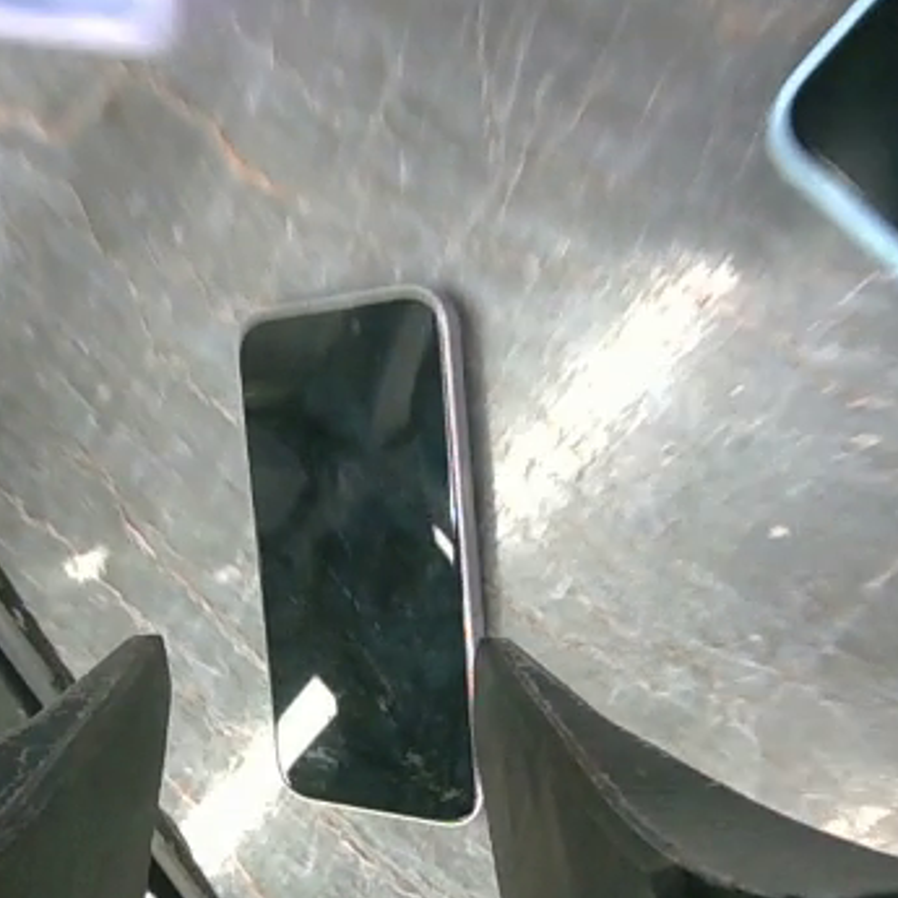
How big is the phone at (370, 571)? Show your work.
Real size: about 14.8 cm
Opposite edges: (342, 294), (396, 815)
Size in pixels = sqrt((396 - 342)^2 + (815 - 294)^2) = 524 px
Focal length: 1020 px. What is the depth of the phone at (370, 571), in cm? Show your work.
Depth = focal length * real size / size in pixels = 1020 * 14.8 / 524 = 28.8 cm
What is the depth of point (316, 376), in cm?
28.7
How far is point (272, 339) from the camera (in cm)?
29.5
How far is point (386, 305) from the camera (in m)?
0.274
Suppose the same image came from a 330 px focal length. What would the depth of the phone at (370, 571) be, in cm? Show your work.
Depth = focal length * real size / size in pixels = 330 * 14.8 / 524 = 9.3 cm
